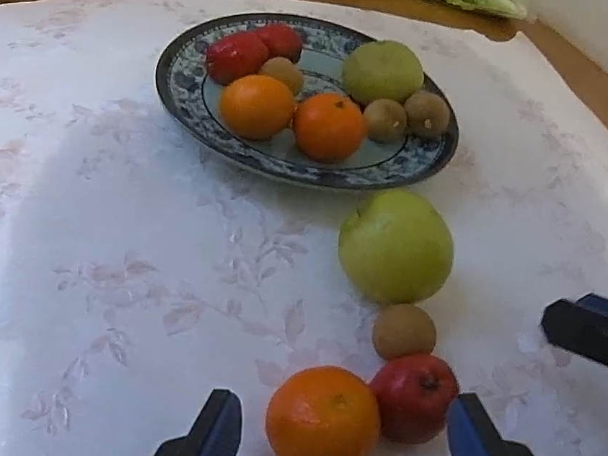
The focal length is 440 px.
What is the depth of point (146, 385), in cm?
13.9
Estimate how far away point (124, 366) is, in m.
0.140
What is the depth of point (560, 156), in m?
0.308
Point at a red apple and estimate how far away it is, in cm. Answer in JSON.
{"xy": [416, 396], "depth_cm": 13.9}
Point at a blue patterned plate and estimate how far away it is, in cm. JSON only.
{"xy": [418, 165], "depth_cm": 22.6}
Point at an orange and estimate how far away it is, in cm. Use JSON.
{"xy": [322, 420], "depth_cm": 12.2}
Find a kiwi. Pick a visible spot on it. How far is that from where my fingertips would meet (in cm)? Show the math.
Where the fingertips would meet: pixel (340, 404), depth ≈ 13.1 cm
Kiwi: pixel (404, 330), depth ≈ 16.0 cm
Forward = object depth - fingertip depth = 16.0 - 13.1 = 2.9 cm
Right of the fingertips ≈ 2.3 cm
Down from the fingertips ≈ -2.0 cm
Straight-line distance = √(forward² + right² + down²) = √(2.9² + 2.3² + (-2.0)²) = 4.2 cm
